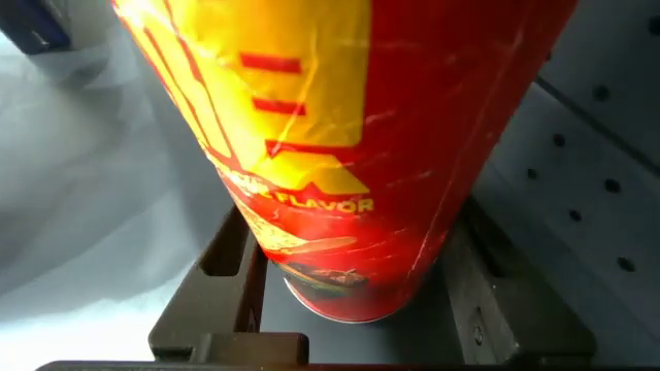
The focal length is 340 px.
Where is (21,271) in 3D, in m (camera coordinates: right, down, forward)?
(-0.161, 0.045, 0.174)

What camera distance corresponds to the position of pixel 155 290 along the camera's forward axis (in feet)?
0.54

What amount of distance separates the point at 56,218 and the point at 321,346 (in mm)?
163

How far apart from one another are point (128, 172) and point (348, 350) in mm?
160

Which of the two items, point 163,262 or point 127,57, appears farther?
point 127,57

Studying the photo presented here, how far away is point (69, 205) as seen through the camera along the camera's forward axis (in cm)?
19.1

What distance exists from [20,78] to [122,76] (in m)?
0.08

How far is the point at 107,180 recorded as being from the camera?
198 millimetres

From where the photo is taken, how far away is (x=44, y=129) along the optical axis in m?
0.22

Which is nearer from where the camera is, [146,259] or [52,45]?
[146,259]

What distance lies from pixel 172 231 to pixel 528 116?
0.18 meters

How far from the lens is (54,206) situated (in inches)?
7.53

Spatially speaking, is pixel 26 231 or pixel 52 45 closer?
pixel 26 231

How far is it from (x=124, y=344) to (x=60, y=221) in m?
0.08

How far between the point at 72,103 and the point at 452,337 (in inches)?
10.84

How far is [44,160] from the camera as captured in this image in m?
0.21

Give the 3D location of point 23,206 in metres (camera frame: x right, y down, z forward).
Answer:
(-0.177, 0.013, 0.192)

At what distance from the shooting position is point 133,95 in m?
0.23

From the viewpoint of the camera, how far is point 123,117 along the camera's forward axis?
0.22m

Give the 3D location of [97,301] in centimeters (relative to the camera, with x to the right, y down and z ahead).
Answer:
(-11.4, 5.8, 16.4)

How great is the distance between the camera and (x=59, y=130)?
0.720ft
